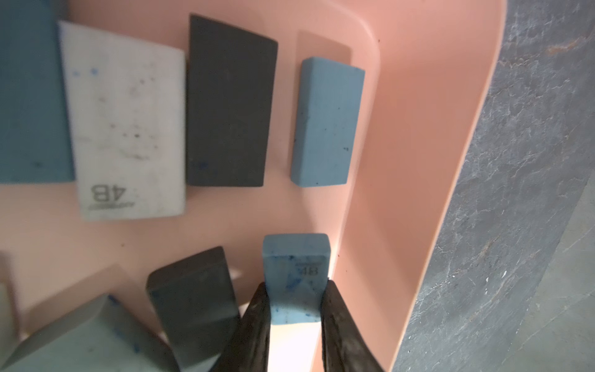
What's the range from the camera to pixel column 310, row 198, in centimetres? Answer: It's roughly 9 cm from the lens.
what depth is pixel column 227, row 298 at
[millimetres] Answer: Close to 76 mm.
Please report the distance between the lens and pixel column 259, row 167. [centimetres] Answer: That's 7 cm.
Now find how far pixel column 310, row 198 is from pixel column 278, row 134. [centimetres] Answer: Straight line: 3 cm.
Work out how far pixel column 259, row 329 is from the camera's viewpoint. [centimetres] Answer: 7 cm from the camera.
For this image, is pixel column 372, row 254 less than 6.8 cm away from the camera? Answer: No.
